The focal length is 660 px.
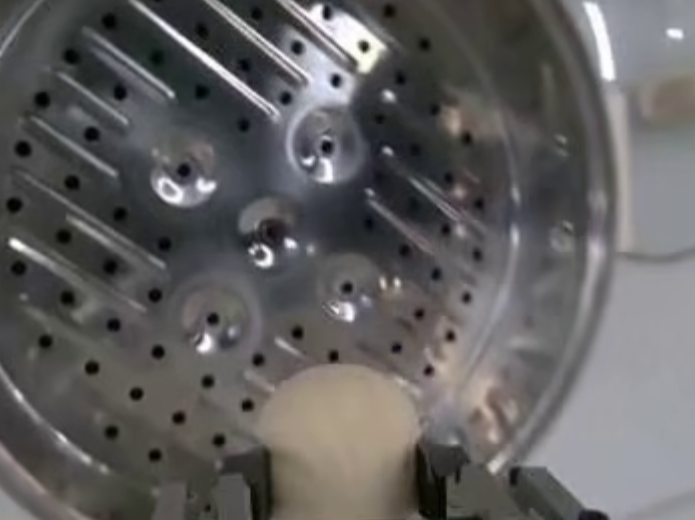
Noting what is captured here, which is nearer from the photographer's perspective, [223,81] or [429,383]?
[223,81]

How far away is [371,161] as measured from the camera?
0.350 meters

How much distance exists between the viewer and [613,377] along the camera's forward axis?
611 millimetres

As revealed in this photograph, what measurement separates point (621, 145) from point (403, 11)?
29.8cm

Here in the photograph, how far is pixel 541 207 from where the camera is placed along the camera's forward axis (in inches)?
14.07

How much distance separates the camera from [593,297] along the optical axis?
333 millimetres

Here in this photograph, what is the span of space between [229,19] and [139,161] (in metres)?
0.079

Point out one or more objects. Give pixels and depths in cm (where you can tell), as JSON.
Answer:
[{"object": "perforated tray", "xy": [249, 233], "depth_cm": 33.1}, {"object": "baozi", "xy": [341, 449]}]

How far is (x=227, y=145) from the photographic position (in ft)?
1.058

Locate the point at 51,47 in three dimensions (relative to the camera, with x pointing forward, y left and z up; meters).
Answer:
(0.286, 0.129, 0.092)

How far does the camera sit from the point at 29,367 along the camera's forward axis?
0.291 m

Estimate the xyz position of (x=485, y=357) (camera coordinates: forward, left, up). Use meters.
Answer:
(0.372, -0.077, -0.055)

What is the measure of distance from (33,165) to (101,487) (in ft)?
0.480

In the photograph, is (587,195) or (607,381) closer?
(587,195)

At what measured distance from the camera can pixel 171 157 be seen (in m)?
0.314

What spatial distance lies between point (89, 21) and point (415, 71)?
16.0 centimetres

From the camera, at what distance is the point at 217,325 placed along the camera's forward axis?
0.329m

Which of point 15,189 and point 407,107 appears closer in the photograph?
point 15,189
